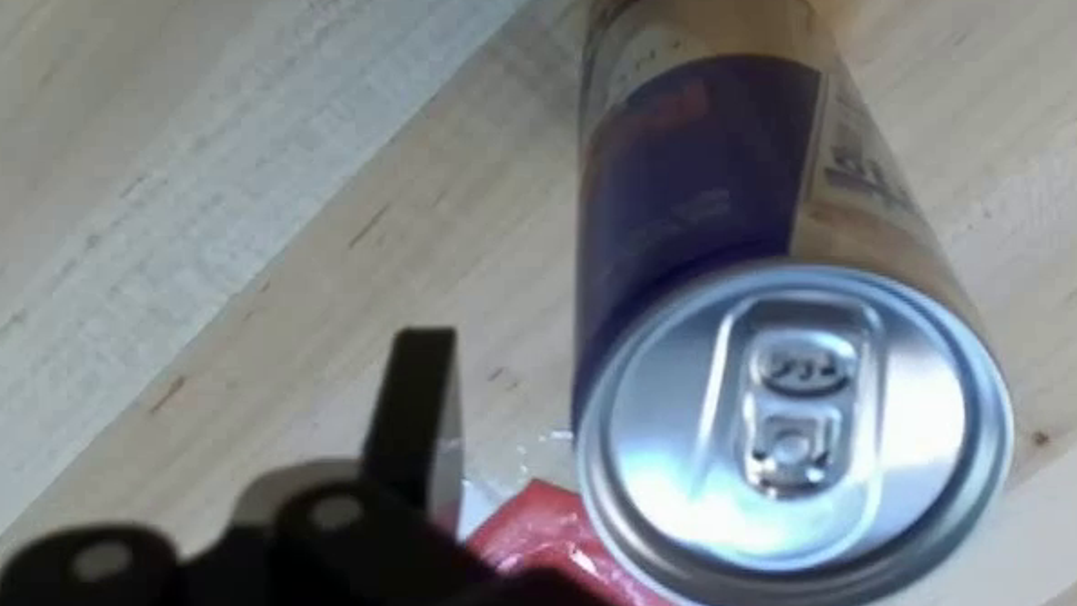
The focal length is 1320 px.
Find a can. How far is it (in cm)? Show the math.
Position in the image: (791, 409)
Endpoints: (573, 387), (920, 213)
Apparent size = √((920 - 573)² + (387 - 213)²) = 388 px
Physical size ≈ 4.9 cm
Distance from the camera = focal length × physical size / apparent size = 1320 × 4.9 / 388 = 16.7 cm
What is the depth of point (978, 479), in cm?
16.0
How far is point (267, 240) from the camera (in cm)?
29.7
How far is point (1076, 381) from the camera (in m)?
0.308
